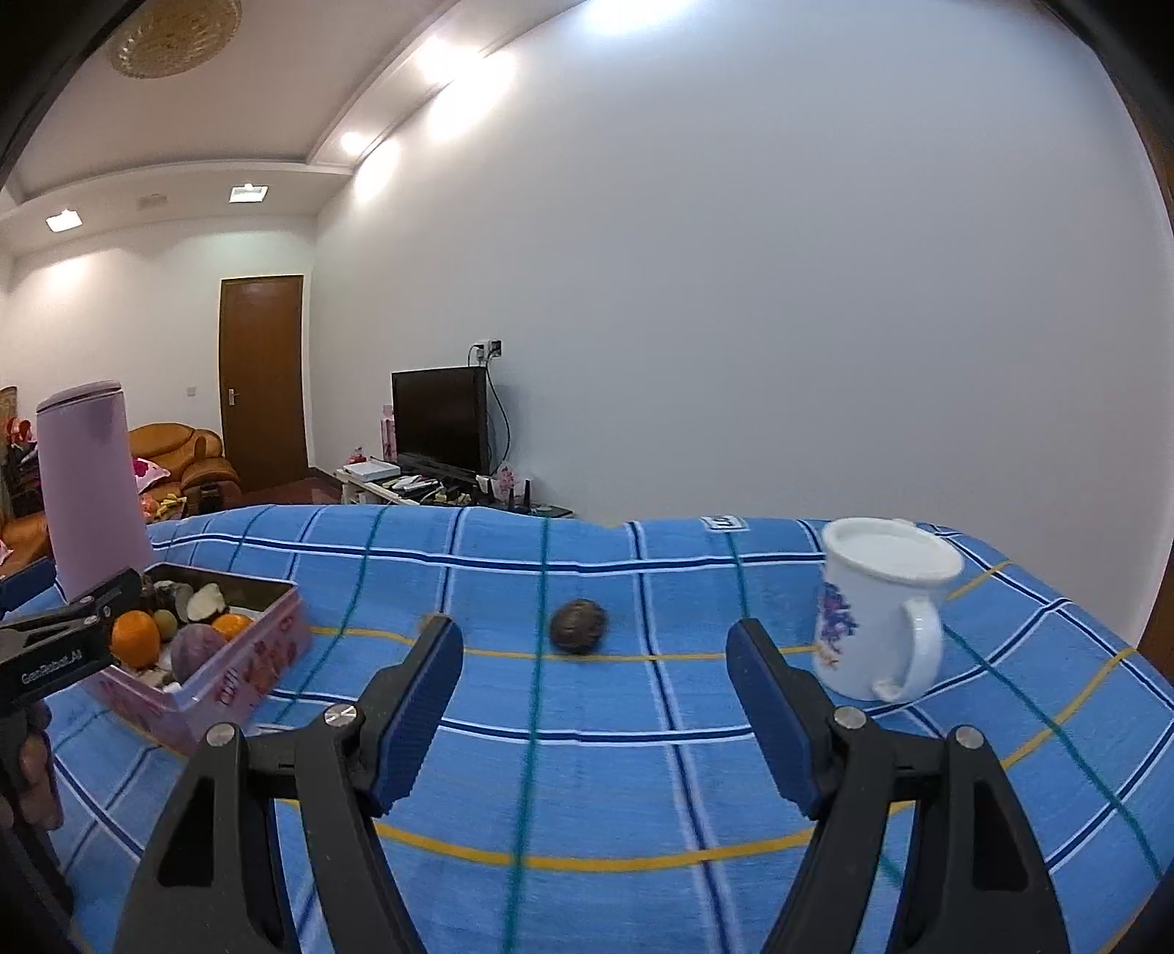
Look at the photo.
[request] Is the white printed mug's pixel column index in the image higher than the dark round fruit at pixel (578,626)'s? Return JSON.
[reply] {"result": "yes"}
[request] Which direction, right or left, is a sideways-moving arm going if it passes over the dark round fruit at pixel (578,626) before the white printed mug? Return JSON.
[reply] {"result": "right"}
